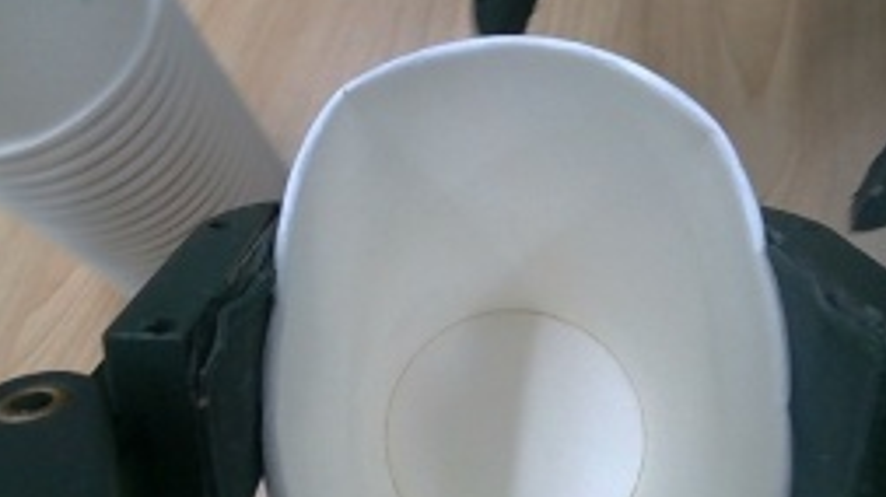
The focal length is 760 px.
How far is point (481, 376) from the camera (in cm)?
14.7
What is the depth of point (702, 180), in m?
0.10
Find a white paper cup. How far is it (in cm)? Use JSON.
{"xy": [527, 428], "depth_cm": 13.9}
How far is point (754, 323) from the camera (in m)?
0.09
